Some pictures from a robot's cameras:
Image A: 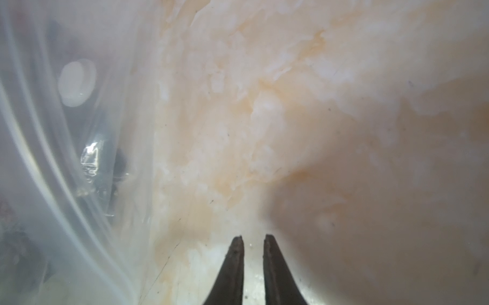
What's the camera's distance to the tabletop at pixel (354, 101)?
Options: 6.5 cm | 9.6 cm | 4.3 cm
9.6 cm
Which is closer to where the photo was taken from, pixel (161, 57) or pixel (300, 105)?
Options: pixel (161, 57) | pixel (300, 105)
pixel (300, 105)
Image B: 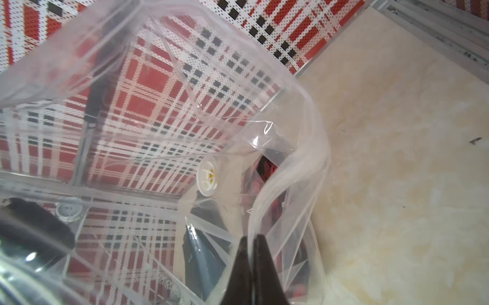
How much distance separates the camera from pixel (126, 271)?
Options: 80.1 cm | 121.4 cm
80.1 cm
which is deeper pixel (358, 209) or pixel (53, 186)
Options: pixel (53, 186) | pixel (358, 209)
pixel (53, 186)
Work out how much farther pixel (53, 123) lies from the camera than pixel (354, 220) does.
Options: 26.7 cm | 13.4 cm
26.7 cm
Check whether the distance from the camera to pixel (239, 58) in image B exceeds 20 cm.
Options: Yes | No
Yes
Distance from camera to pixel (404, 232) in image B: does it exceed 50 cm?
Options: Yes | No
No
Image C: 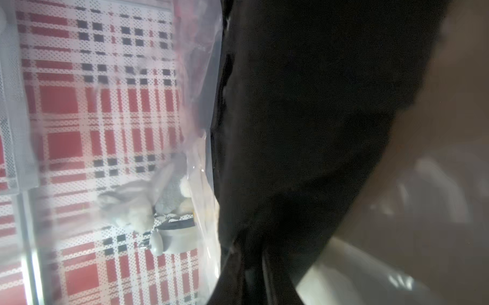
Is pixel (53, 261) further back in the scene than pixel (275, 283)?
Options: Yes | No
Yes
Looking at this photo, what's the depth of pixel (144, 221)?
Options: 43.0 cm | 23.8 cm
43.0 cm
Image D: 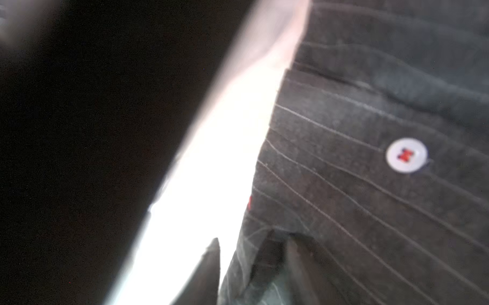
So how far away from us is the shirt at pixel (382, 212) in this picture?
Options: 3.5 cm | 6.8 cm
6.8 cm
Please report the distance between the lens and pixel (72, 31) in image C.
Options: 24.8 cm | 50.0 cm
50.0 cm
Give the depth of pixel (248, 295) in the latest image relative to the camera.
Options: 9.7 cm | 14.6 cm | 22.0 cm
9.7 cm
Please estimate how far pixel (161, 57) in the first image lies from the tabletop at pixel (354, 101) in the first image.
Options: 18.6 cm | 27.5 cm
18.6 cm
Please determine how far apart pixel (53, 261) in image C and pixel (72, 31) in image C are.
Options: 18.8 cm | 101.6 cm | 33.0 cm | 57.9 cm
57.9 cm
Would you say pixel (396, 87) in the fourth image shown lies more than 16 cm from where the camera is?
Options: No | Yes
No
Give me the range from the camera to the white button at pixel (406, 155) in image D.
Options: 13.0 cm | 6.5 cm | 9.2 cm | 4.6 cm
6.5 cm
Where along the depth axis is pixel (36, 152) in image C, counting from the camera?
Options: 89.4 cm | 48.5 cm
48.5 cm
